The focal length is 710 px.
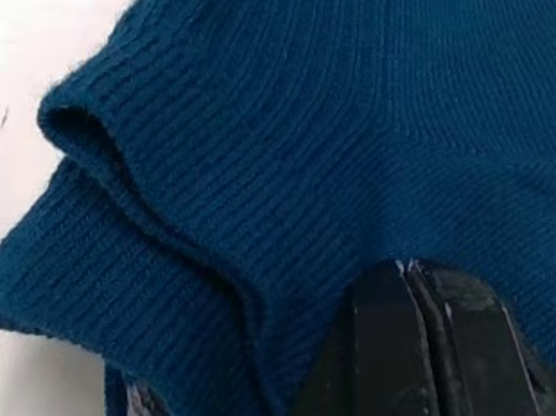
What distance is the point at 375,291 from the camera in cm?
8.3

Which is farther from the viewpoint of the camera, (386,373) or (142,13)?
(142,13)

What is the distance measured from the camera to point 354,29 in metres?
0.114

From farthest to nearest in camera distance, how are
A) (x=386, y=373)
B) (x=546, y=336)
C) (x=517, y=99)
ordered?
(x=517, y=99), (x=546, y=336), (x=386, y=373)

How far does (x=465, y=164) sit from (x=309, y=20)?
0.033 meters

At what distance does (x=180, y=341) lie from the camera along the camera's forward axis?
0.080 m

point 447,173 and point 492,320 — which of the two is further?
point 447,173

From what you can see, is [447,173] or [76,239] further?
[447,173]

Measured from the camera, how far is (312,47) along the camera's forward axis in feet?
0.354

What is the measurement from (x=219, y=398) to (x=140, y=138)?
3.1 centimetres

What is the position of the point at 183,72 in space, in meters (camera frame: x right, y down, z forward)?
(-0.012, -0.017, 0.090)

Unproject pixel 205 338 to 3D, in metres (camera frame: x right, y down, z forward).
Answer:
(-0.008, 0.015, 0.081)

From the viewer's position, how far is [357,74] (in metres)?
0.110

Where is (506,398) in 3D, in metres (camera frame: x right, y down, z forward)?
(0.021, 0.017, 0.063)

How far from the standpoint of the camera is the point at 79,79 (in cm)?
8.0

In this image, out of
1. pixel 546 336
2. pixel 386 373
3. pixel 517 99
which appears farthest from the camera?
pixel 517 99

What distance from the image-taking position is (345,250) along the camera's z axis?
0.093 meters

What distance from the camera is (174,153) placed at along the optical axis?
85 mm

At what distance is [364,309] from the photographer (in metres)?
0.078

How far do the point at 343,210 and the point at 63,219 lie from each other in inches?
1.42

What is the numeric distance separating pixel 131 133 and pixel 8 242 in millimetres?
18

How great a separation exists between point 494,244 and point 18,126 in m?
0.083
